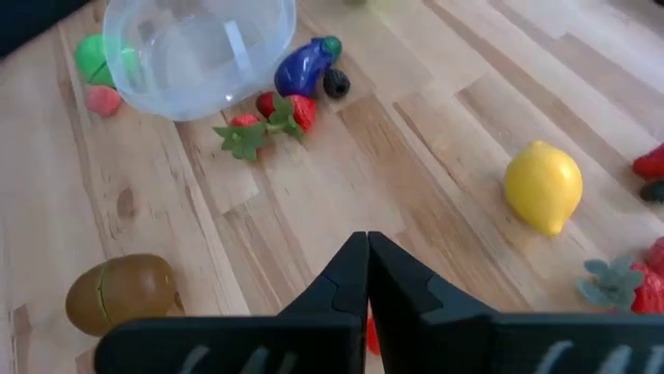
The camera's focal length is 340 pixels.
Coming at the yellow toy lemon from the same side as the dark berry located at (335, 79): is that the right or left in the camera image?
A: left B: right
Answer: A
If the camera pans steadily, which direction, left or right, keeps the yellow toy lemon in view the longest?
A: right B: left
Answer: A
If you convert top-origin pixel y to y-up coordinates using y' = height - y, which has the larger y', the dark berry or the yellow toy lemon?
A: the yellow toy lemon B: the dark berry
Answer: B
